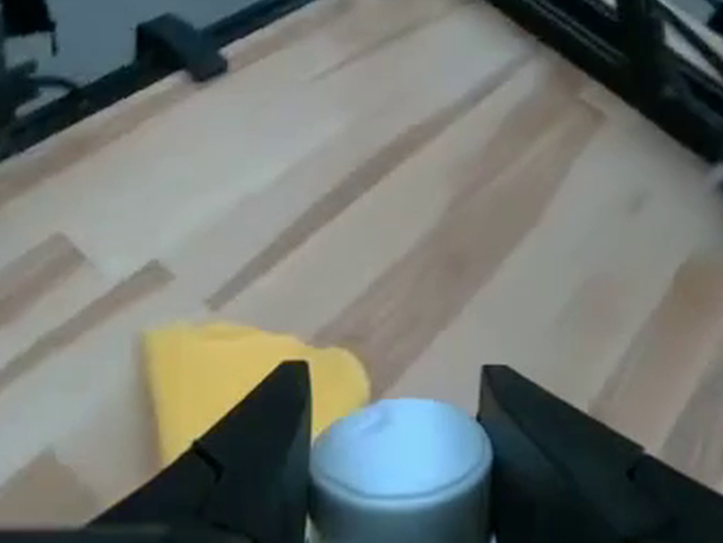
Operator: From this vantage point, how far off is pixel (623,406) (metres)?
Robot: 0.396 metres
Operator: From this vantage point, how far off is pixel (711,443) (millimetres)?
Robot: 400 millimetres
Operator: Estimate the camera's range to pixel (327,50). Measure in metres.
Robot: 0.492 metres
